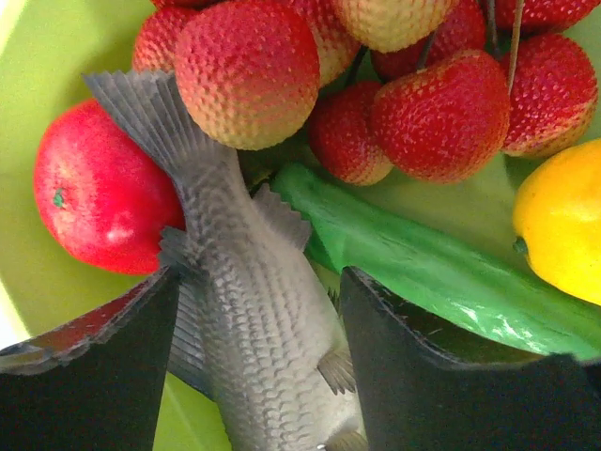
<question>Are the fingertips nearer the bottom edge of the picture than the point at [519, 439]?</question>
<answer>No.</answer>
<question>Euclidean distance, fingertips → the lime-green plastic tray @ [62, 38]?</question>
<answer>Distance is 4.5 in.</answer>
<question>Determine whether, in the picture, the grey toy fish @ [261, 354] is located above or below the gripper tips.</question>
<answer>The grey toy fish @ [261, 354] appears below the gripper tips in the picture.</answer>
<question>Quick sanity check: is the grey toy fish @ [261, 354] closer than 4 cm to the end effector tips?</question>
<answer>Yes</answer>
